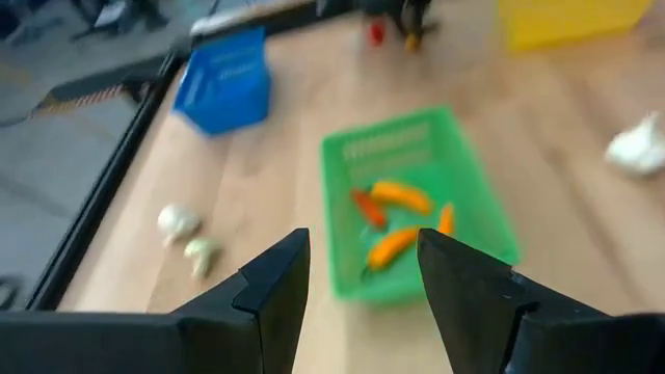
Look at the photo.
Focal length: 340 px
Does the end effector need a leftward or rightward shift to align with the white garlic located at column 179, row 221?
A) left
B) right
A)
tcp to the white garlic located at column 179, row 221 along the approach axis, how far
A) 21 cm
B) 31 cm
A)
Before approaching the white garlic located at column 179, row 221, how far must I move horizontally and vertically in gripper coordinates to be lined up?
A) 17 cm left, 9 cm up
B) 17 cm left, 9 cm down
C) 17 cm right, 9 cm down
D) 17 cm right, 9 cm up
B)
